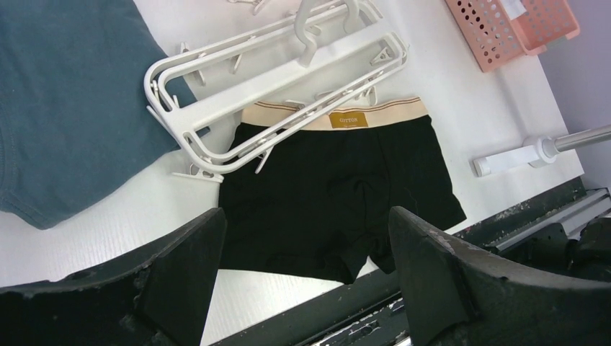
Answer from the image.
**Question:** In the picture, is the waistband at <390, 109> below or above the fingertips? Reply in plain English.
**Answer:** In the picture, the waistband at <390, 109> is above the fingertips.

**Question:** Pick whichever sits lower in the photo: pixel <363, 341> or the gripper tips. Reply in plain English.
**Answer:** In the photo, pixel <363, 341> appears lower than the gripper tips.

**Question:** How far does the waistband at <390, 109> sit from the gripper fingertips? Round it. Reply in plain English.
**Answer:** The separation between the fingertips and the waistband at <390, 109> measures 14 in.

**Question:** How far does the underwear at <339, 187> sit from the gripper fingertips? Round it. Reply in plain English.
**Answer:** The separation between the fingertips and the underwear at <339, 187> measures 10 in.

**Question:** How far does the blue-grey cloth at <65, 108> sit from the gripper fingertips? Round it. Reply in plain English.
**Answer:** The separation between the fingertips and the blue-grey cloth at <65, 108> measures 11 in.

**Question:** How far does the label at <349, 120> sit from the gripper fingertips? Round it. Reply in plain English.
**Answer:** The separation between the fingertips and the label at <349, 120> measures 12 in.

